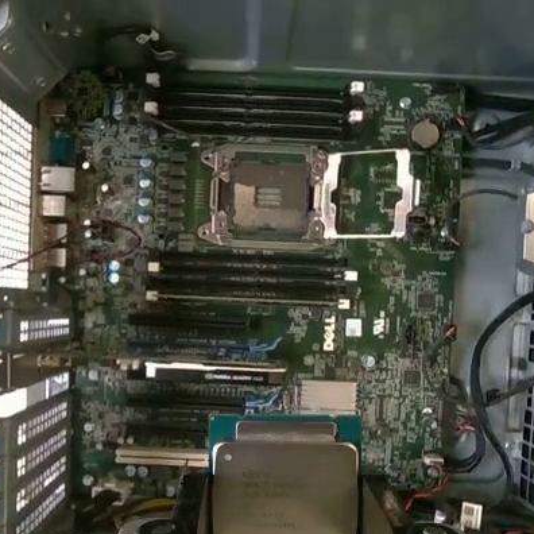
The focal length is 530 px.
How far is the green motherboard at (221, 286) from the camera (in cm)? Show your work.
Physical size ≈ 29.2 cm
Edges: (66, 281), (451, 294)
Size in the image = sqrt((451 - 66)^2 + (294 - 281)^2) = 385 px
Distance from the camera = focal length * physical size / size in the image = 530 * 29.2 / 385 = 40.2 cm
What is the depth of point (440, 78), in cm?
39.3
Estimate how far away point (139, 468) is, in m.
0.404
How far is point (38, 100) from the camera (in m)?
0.352
